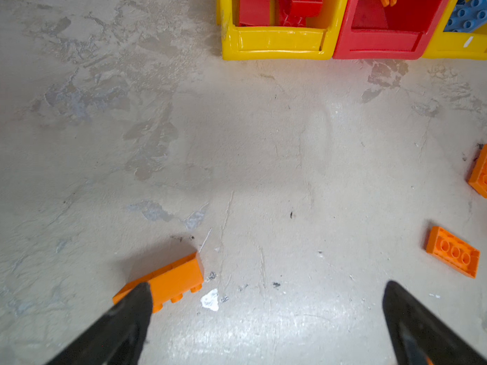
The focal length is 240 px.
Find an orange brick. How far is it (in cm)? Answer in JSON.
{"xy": [449, 249], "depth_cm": 27.3}
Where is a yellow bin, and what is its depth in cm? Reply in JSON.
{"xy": [248, 43], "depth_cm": 22.4}
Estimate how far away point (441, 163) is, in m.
0.304
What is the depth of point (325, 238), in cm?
25.1
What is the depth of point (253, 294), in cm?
22.4
